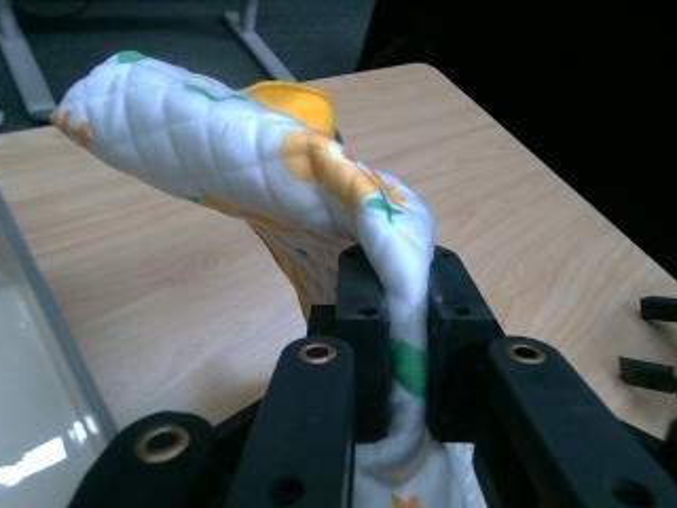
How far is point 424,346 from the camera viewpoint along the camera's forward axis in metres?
0.085

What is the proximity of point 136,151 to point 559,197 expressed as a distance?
509mm

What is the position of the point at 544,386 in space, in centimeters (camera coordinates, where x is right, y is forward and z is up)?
(2.9, 6.2, -1.8)

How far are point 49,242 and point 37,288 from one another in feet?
0.430

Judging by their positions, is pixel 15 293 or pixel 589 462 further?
pixel 15 293

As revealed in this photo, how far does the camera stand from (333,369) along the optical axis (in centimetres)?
6.7

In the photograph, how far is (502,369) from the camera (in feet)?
0.219

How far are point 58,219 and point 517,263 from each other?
387 millimetres

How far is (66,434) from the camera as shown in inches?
9.96

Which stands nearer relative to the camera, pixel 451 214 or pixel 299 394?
pixel 299 394

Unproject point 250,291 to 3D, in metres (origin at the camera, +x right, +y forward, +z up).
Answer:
(-0.064, 0.339, -0.027)

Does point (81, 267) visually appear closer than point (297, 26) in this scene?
Yes

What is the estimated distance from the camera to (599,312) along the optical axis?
42.3cm

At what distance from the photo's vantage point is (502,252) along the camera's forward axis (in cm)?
43.6

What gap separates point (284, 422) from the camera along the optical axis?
0.057 m

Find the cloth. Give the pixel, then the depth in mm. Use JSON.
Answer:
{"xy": [263, 159], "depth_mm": 99}

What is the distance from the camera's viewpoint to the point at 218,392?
290 mm

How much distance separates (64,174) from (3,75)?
1.263 m
